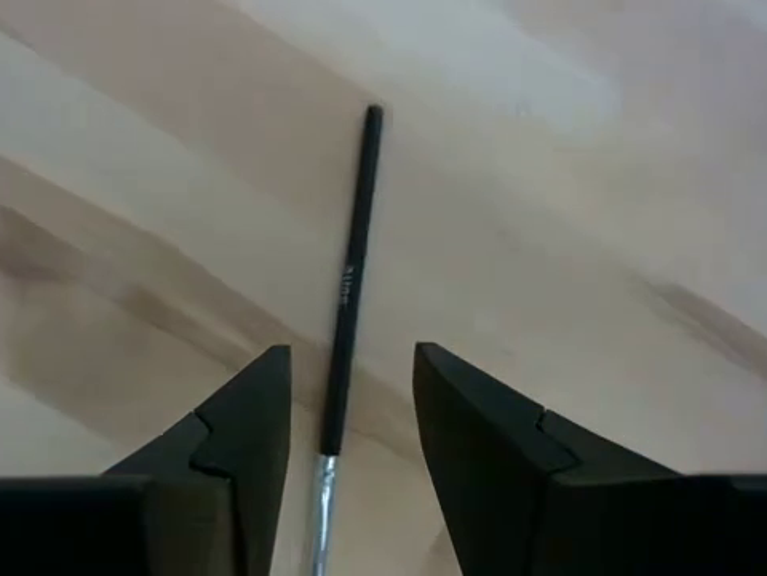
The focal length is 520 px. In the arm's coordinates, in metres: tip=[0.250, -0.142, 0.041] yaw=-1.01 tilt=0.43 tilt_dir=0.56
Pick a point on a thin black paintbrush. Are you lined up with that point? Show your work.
Thin black paintbrush: pixel (349, 272)
Where the gripper would land: (348, 360)
Offset right in the picture ~ 0.000 m
Offset up in the picture ~ 0.027 m
Picture right, in the arm's axes = (cos(yaw), sin(yaw)) = (cos(-1.01), sin(-1.01)) = (0.532, -0.847)
Picture up, in the arm's axes = (-sin(yaw), cos(yaw)) = (0.847, 0.532)
Move = offset right * picture right + offset up * picture up = 0.000 * (0.532, -0.847) + 0.027 * (0.847, 0.532) = (0.023, 0.014) m
Goal = tip + move = (0.250, -0.142) + (0.023, 0.014) = (0.273, -0.128) m
Length of the move = sqrt(0.023**2 + 0.014**2) = 0.027 m
Lined up (within 0.02 m)? 0.027 >= 0.02, so no
